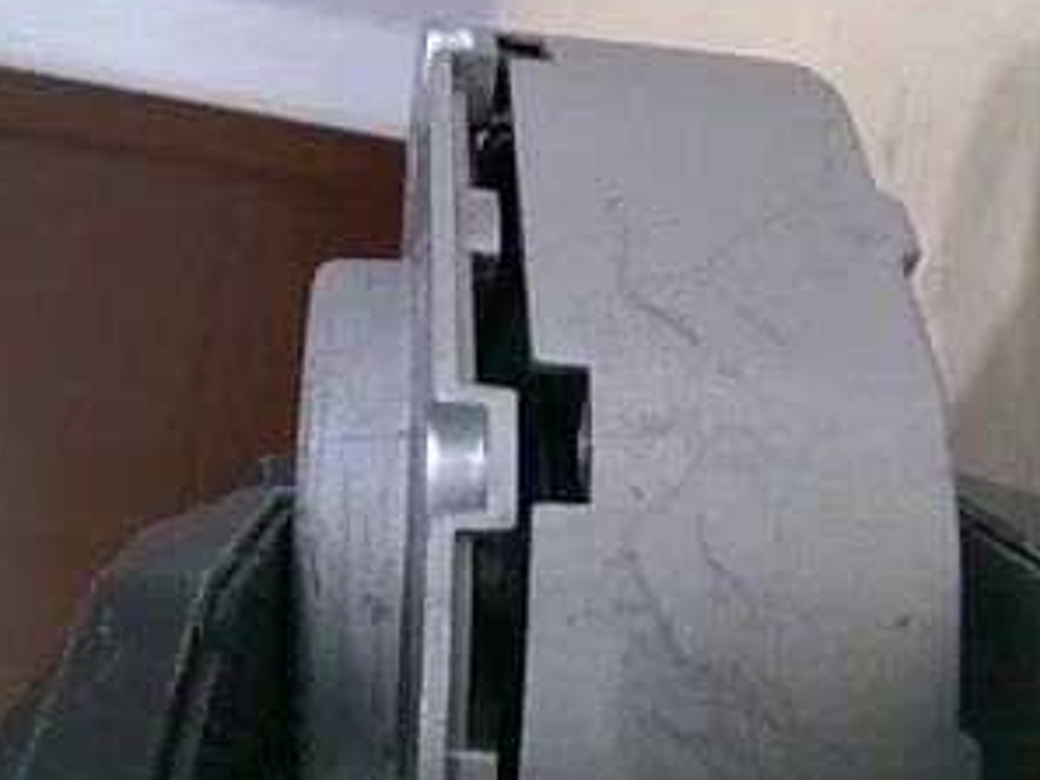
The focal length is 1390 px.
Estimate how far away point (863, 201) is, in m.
0.096
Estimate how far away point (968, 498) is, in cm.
9.2
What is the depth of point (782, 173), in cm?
9.7
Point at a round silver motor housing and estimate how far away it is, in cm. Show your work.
Pixel: (635, 778)
Edges: (299, 629), (953, 648)
Apparent size = sqrt((953 - 299)^2 + (648 - 629)^2) = 654 px
Real size ≈ 4.0 cm
Depth = focal length * real size / apparent size = 1390 * 4.0 / 654 = 8.5 cm
